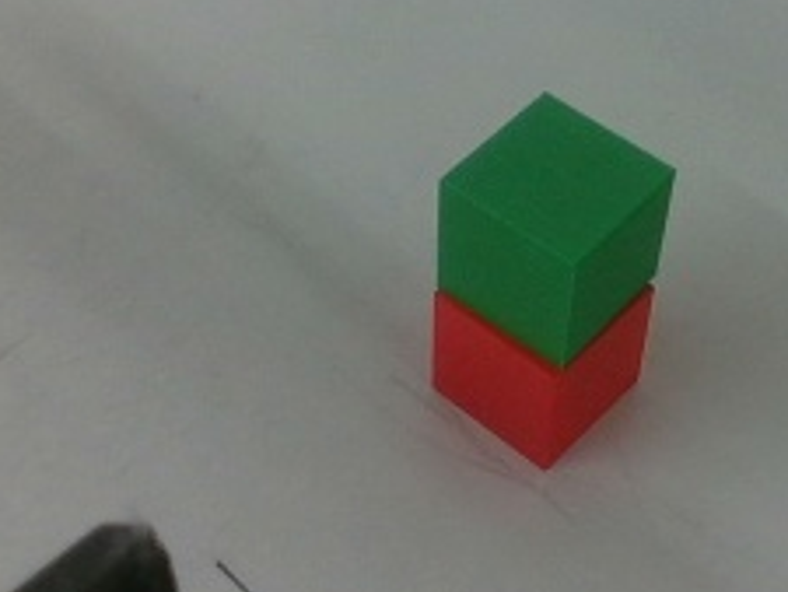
If you slide a sheet of paper up over the printed photo from its bottom edge, which of the green cube at <558, 194> or the red cube at <534, 401> gets hidden first? Format: JSON
=> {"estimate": "the red cube"}
If the red cube at <534, 401> swapped spots with whatever lies at the centre of the frame, would the centre item head right or left? Format: JSON
=> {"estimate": "right"}
